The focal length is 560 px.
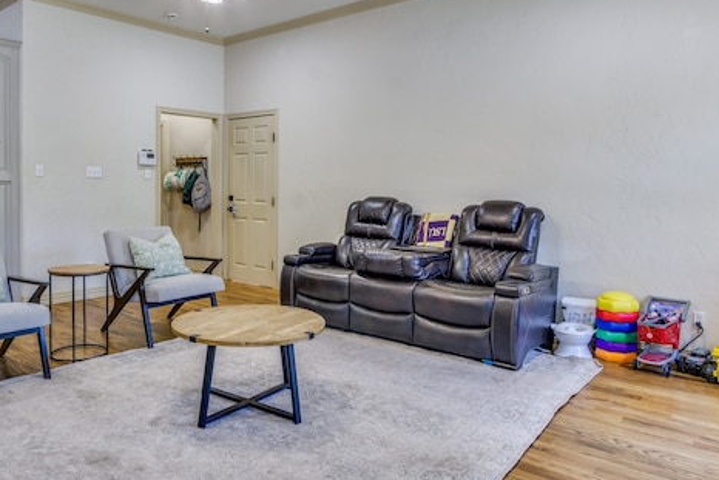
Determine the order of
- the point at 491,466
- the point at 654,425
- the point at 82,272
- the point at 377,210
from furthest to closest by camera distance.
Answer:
the point at 377,210 > the point at 82,272 > the point at 654,425 > the point at 491,466

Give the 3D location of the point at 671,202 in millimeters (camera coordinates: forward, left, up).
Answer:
(4117, -2146, 262)

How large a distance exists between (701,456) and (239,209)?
17.0ft

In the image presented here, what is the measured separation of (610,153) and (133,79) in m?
4.62

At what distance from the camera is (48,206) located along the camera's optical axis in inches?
203

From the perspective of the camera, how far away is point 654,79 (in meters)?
4.13

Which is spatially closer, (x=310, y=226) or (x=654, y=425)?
(x=654, y=425)

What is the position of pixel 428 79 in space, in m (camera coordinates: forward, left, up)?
(5.16, -0.61, 1.46)

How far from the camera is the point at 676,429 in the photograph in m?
3.05

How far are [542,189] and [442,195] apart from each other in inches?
34.1

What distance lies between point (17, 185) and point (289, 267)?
106 inches

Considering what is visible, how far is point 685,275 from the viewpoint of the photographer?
162 inches

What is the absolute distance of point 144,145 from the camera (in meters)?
5.93

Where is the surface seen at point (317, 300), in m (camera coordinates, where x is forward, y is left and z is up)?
(4.73, 0.36, -0.50)

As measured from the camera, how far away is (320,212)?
6.01 m

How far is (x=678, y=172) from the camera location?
4.08 metres

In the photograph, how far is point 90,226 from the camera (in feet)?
18.1

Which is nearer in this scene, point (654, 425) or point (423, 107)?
point (654, 425)

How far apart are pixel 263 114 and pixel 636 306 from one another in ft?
13.9

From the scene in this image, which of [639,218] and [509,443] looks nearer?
[509,443]

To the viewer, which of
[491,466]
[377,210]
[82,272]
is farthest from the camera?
[377,210]

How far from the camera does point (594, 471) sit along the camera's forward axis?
8.39ft

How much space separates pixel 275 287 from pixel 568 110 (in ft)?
11.7
